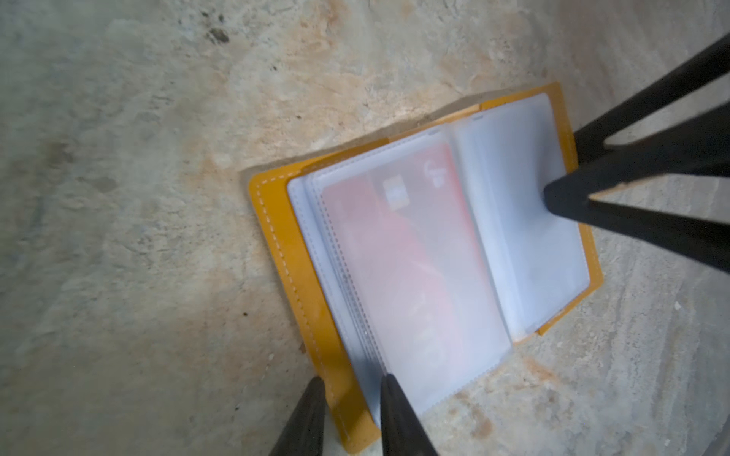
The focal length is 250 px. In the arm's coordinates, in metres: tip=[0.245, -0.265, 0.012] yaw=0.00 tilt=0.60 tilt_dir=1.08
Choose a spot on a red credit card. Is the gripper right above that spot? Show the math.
Red credit card: pixel (414, 244)
Where the gripper would land: (347, 388)
Error right in the image ~ 0.025 m
Error up in the image ~ 0.051 m
Image right, in the arm's axes = (cos(yaw), sin(yaw)) = (cos(0.00), sin(0.00)) = (1.000, 0.000)
Image up, in the arm's axes = (-sin(yaw), cos(yaw)) = (0.000, 1.000)
Move = error right * image right + error up * image up = 0.025 * (1.000, 0.000) + 0.051 * (0.000, 1.000) = (0.025, 0.051) m
Target = tip + move = (0.245, -0.265) + (0.025, 0.051) = (0.270, -0.214) m
Distance to move = sqrt(0.025**2 + 0.051**2) = 0.057 m
Lined up (within 0.02 m)? 0.057 >= 0.02, so no
